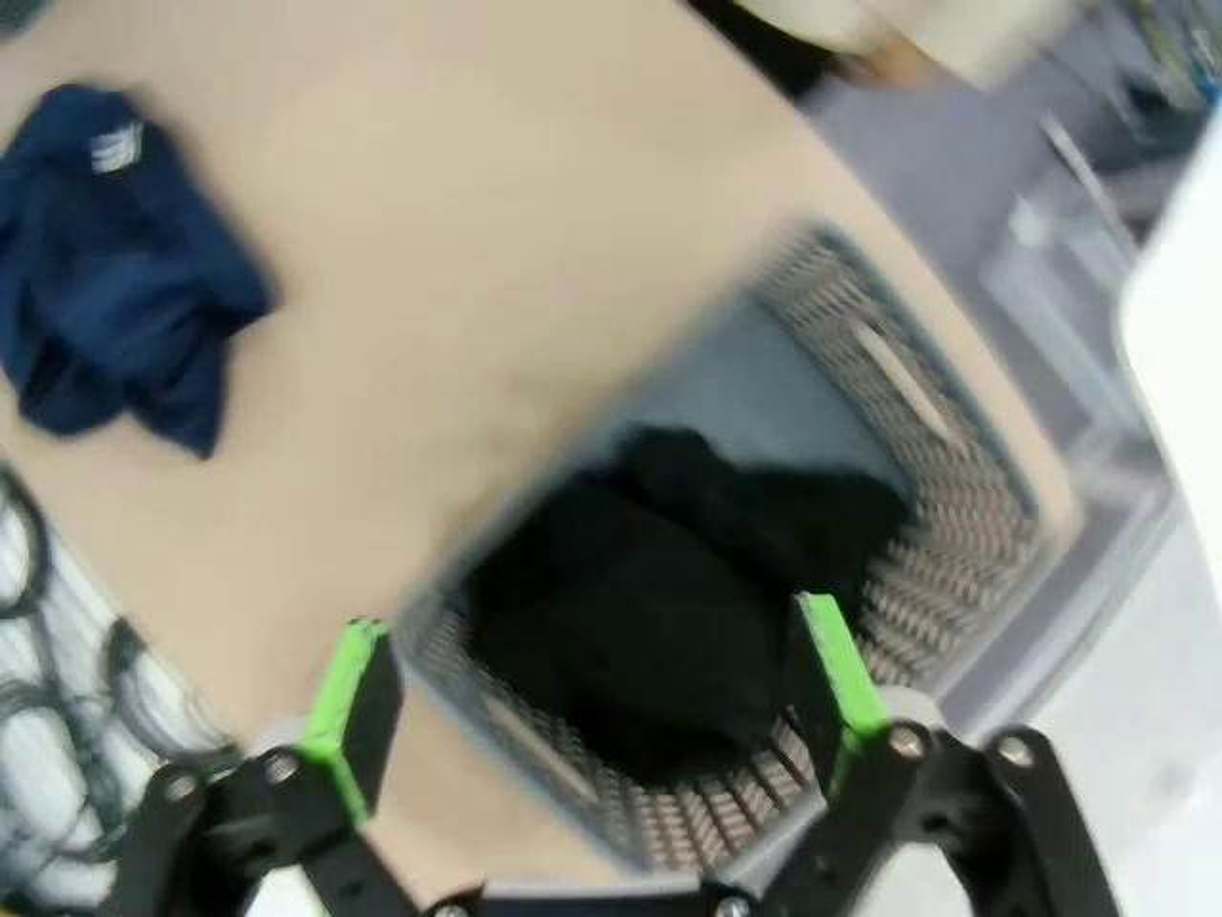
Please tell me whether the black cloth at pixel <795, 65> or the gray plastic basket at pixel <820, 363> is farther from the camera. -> the black cloth
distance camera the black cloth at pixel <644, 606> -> 32.3 cm
